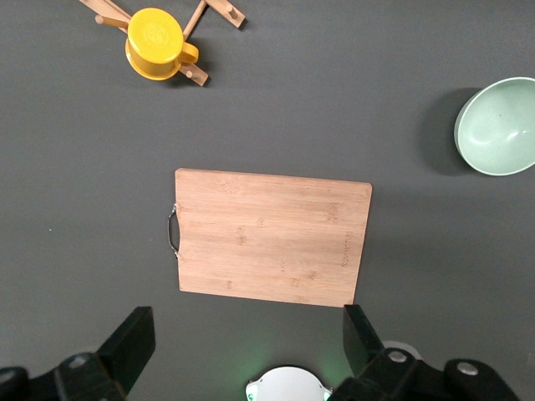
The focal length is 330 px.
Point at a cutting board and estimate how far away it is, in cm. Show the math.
Position in the image: (272, 238)
Endpoints: (179, 230), (363, 246)
Apparent size = √((363 − 179)² + (246 − 230)²) = 185 px
Real size ≈ 32.8 cm
Distance = focal length × real size ÷ apparent size = 330 × 32.8 ÷ 185 = 58.5 cm
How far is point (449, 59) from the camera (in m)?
0.47
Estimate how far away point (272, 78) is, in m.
0.50
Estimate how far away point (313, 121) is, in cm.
51.9
